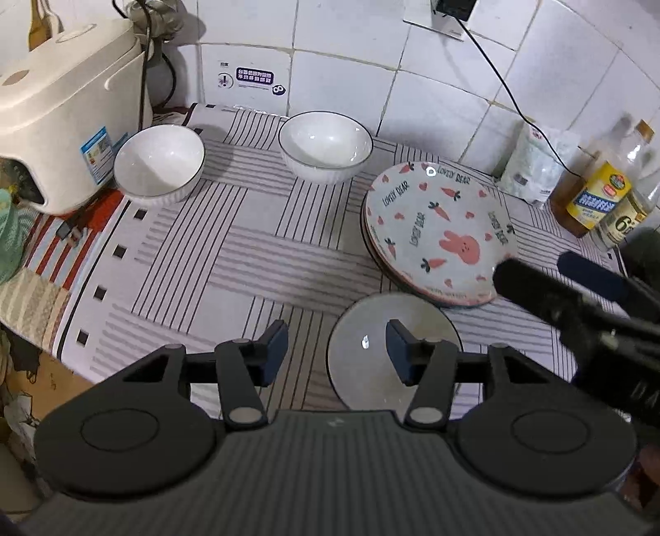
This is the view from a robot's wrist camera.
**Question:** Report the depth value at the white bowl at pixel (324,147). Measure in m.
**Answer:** 0.407 meters

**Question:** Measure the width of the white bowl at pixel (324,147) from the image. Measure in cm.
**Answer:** 11.4 centimeters

